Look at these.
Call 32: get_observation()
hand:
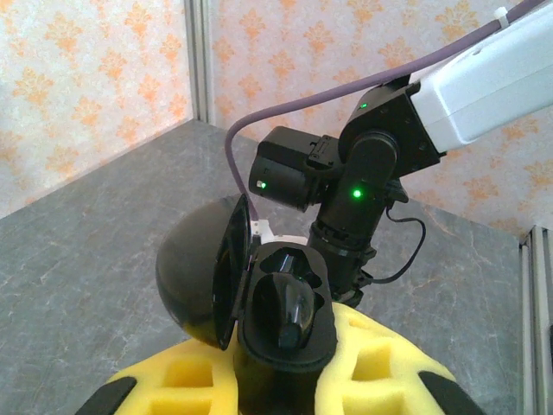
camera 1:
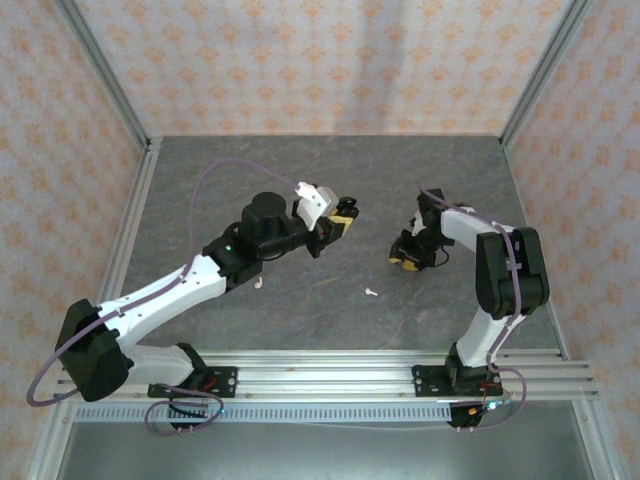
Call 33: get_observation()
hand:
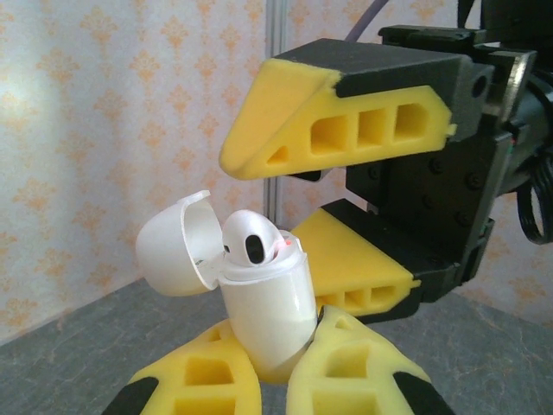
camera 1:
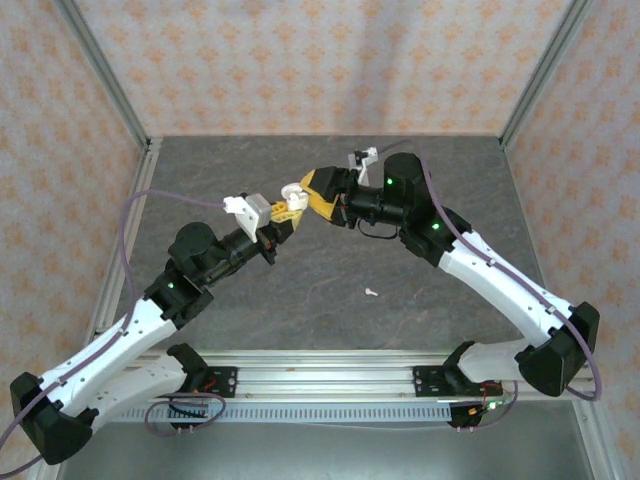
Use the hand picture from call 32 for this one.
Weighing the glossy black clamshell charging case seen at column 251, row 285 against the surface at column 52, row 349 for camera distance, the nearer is the glossy black clamshell charging case seen at column 251, row 285.
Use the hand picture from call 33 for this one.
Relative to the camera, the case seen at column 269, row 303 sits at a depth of 0.069 metres.
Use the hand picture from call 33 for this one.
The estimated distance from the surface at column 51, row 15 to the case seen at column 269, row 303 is 0.600 metres.
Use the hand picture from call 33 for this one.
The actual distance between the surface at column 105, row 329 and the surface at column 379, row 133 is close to 0.609 metres.
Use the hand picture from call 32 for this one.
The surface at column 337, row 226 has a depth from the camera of 0.307 metres.
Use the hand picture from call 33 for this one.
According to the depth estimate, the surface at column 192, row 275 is 0.069 metres from the camera.
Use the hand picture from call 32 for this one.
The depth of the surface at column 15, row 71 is 0.469 metres.
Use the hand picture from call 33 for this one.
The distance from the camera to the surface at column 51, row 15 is 0.483 metres.
